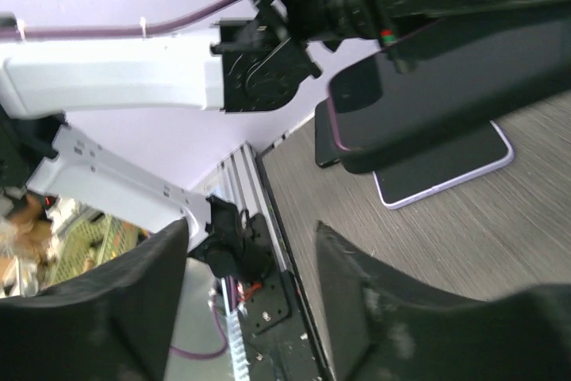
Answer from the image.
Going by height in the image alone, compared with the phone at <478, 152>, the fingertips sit lower.
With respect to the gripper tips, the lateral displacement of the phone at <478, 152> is 25.6 cm to the right.
